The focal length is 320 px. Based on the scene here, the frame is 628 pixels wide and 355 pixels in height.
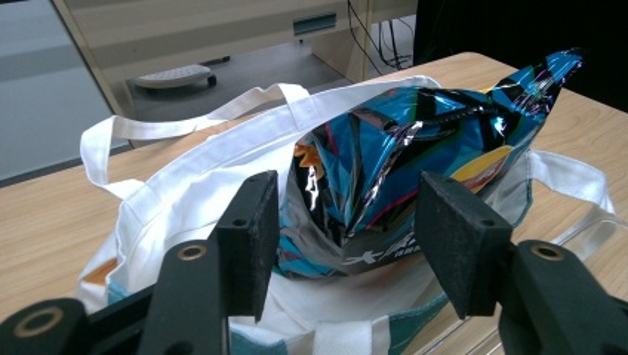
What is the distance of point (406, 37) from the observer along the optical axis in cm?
175.6

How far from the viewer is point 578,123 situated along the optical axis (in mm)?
423

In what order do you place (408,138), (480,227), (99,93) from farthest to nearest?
(99,93) → (408,138) → (480,227)

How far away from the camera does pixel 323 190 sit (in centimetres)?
16.2

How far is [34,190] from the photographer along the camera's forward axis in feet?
1.214

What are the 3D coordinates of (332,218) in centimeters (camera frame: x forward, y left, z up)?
(15.8, -0.9, -2.0)

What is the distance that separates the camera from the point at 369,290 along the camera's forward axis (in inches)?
9.83

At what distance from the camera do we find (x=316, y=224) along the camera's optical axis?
0.169 meters

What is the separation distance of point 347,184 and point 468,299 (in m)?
0.072

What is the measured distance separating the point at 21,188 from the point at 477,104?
478mm

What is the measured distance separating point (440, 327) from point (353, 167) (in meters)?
0.175

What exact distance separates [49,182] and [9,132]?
3.509ft

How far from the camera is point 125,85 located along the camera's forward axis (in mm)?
1602

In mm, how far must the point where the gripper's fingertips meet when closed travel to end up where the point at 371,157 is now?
21

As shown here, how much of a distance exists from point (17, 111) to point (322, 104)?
1291 millimetres

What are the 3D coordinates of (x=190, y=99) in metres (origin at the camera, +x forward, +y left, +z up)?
(1.707, 0.661, 0.416)

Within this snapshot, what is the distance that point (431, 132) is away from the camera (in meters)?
0.121

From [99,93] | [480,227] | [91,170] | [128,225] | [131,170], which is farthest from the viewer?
[99,93]

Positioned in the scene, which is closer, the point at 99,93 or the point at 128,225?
the point at 128,225

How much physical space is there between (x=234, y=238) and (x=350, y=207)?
0.255 feet

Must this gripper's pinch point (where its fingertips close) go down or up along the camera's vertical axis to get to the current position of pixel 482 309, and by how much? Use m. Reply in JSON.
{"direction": "down", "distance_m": 0.024}

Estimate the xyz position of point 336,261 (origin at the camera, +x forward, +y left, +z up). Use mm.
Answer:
(177, -12, -46)

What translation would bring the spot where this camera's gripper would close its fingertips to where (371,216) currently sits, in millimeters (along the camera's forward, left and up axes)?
(18, -14, -9)

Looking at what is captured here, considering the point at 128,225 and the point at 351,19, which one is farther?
the point at 351,19

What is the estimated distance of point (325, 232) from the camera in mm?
165

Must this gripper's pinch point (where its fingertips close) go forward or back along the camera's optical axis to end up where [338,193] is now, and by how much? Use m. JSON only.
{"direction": "forward", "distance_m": 0.035}
